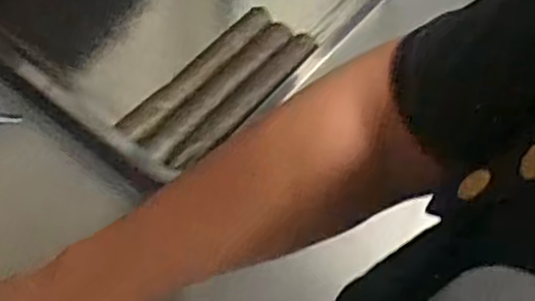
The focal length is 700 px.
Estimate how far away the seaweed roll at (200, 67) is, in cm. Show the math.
Edge pixels: (123, 136), (267, 12)
Real span: about 18.2 cm
Span in the image = sqrt((267 - 123)^2 + (136 - 12)^2) = 190 px
Depth = focal length * real span / span in the image = 700 * 18.2 / 190 = 67.1 cm
